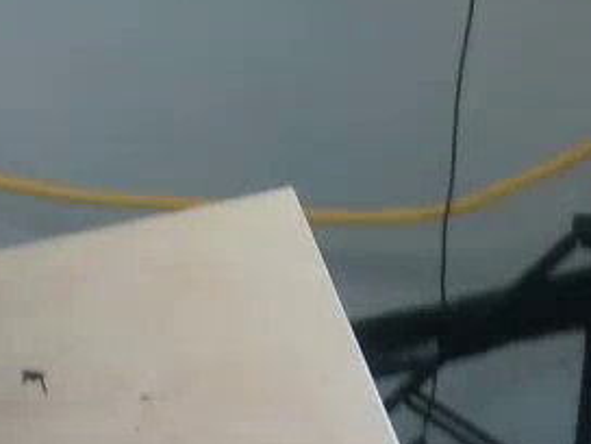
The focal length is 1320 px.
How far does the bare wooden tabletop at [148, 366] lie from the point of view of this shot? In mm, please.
approximately 650 millimetres

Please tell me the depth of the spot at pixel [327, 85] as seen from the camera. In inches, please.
approximately 51.8 inches

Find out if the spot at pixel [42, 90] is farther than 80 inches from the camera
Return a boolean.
false

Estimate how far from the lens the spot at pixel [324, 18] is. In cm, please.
approximately 126.5 centimetres

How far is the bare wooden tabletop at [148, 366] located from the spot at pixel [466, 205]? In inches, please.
approximately 27.8 inches

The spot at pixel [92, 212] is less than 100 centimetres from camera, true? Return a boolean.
false

